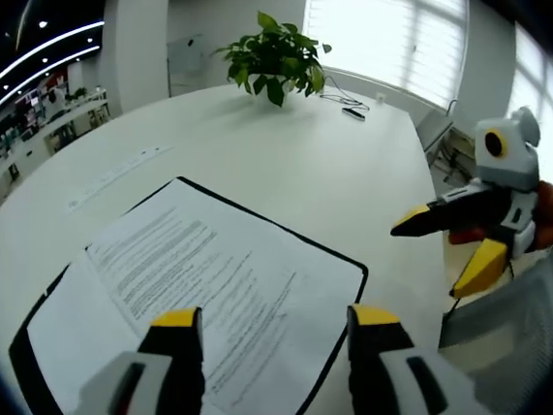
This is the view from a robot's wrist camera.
Weighing the point at x=220, y=385 against the point at x=301, y=55 for camera distance, the nearer is the point at x=220, y=385.
The z-distance from the camera to the point at x=243, y=279 is 18.6 cm.
The point at x=204, y=205 is at a depth of 26.2 cm.
